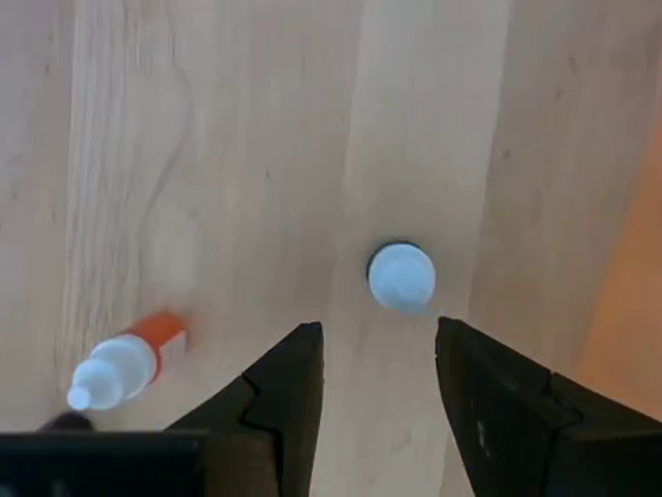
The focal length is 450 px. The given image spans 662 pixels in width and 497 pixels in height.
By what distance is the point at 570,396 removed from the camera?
0.07m

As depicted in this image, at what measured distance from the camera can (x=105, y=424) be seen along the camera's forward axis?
6.29 inches

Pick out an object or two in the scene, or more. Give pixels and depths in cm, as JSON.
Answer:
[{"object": "tiny white-topped bottle", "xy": [400, 278], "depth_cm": 12.9}, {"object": "orange bottle", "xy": [126, 365], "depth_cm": 11.9}]

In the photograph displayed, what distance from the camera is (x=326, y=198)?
0.15m

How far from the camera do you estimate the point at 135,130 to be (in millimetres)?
148

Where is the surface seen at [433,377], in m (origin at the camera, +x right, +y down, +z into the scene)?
(0.035, 0.044, 0.152)

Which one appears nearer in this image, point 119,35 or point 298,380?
point 298,380

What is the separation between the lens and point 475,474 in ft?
0.27

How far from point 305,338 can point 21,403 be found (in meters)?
0.14

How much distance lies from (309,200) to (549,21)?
0.09 m

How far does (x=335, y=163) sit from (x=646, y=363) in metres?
0.12

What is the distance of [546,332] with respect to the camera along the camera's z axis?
0.485 feet

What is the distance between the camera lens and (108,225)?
0.501 ft

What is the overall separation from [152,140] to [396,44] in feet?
0.28

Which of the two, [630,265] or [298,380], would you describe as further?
[630,265]

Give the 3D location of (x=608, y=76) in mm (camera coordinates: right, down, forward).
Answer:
(86, -53, 137)

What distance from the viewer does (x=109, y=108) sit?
148mm
